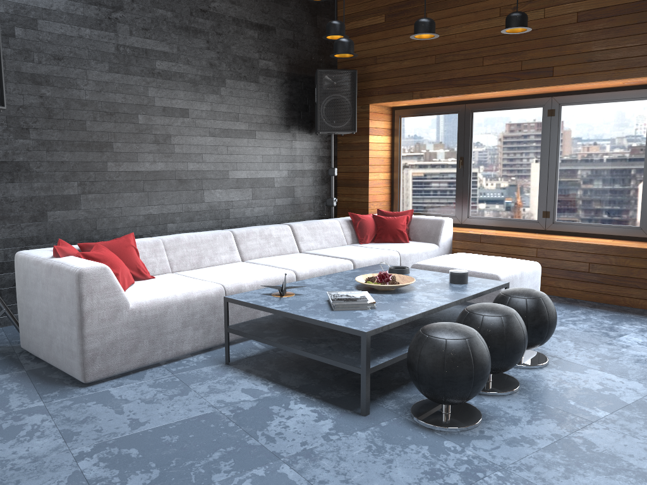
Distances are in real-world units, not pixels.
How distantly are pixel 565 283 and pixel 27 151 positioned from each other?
4785 millimetres

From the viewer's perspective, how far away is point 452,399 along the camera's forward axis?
261 cm

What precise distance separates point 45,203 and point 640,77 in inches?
196

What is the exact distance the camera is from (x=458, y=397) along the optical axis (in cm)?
260

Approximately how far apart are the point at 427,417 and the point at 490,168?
4.04m

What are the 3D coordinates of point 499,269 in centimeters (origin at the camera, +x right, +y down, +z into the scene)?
(135, 21, 428)

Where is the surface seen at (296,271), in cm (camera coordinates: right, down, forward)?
(-21, 23, 431)

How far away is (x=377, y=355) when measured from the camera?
2.96m

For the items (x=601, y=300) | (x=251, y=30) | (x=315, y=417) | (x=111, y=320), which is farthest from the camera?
(x=251, y=30)

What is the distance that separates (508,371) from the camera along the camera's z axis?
11.1 feet

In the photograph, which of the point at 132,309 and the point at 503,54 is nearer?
the point at 132,309

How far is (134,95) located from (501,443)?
13.5ft

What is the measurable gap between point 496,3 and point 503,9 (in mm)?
108

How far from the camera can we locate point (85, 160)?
4.69m

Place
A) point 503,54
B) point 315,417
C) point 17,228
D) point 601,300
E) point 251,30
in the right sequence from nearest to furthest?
point 315,417
point 17,228
point 601,300
point 503,54
point 251,30

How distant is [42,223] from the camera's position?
176 inches

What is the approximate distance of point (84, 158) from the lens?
184 inches

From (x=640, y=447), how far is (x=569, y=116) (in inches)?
153

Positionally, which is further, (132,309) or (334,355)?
(132,309)

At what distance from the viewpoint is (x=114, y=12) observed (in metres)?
4.75

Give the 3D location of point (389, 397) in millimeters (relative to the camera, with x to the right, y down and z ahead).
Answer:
(353, 836, 2997)

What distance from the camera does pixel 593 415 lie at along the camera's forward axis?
2771 millimetres

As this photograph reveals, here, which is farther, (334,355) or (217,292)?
(217,292)
